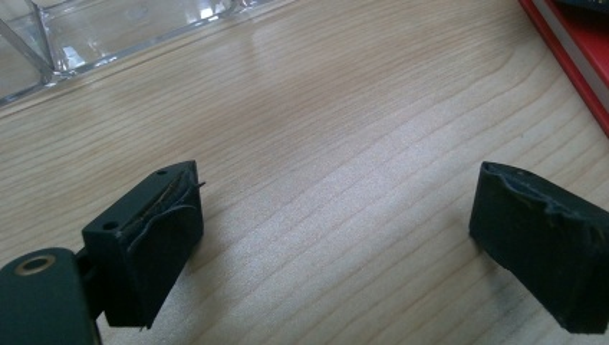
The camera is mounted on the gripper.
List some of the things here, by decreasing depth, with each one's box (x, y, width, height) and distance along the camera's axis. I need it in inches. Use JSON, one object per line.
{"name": "clear plastic tray", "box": [0, 0, 270, 105], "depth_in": 5.3}
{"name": "red book", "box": [519, 0, 90, 137], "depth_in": 4.7}
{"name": "black object", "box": [470, 162, 139, 172], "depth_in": 2.7}
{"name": "black object", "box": [0, 161, 204, 183], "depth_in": 2.5}

